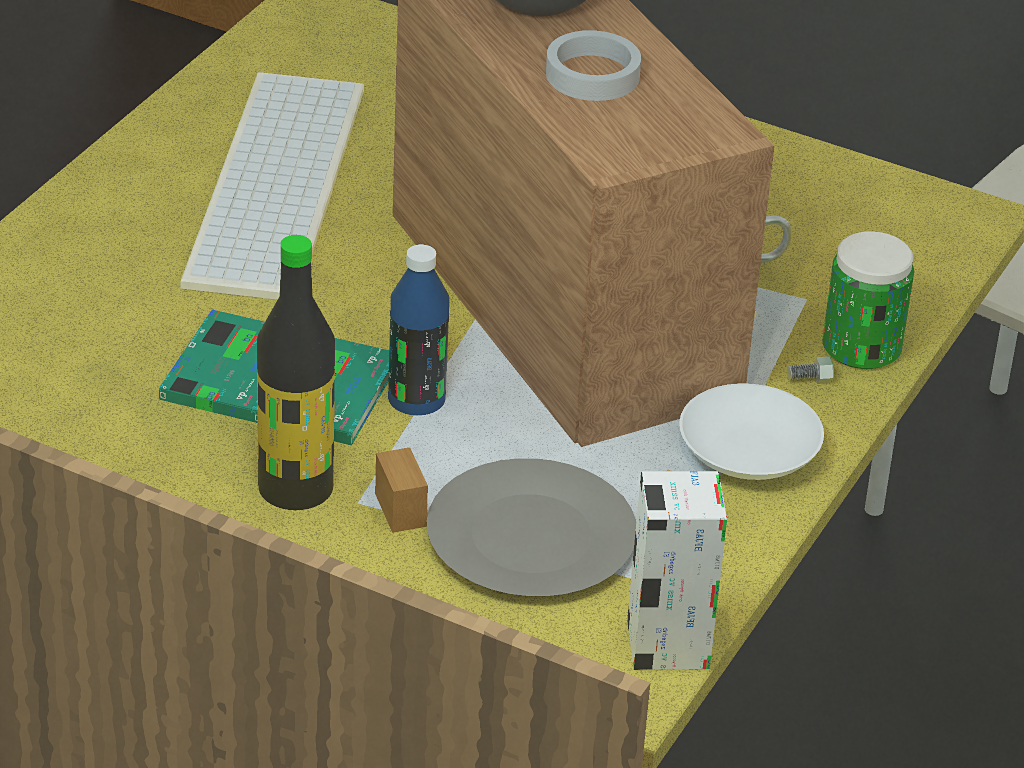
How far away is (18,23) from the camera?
5.485 metres

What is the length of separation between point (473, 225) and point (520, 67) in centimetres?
21.2

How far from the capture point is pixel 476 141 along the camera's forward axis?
316.1 cm

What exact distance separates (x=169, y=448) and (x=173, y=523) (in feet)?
0.941

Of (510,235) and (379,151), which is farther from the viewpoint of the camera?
(379,151)

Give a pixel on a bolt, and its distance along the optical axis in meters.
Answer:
(813, 370), 3.214 meters

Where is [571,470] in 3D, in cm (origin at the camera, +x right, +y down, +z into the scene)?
(6.1, 8.8, 306.9)

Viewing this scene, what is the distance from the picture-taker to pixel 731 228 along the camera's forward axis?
3.036 meters

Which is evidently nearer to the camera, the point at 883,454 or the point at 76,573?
the point at 76,573

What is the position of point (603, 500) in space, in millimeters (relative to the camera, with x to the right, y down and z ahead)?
(92, 117, 3037)

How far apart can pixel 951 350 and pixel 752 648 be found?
803 mm

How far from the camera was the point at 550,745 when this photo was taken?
2.728m

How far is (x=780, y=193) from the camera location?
350.6 cm

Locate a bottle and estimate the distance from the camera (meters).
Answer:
(418, 336), 3.086 meters

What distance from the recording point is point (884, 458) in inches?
174.52

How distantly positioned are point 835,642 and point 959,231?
0.982m

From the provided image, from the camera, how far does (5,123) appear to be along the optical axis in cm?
522.5

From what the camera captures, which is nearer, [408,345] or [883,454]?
[408,345]

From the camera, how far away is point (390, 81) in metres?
3.658
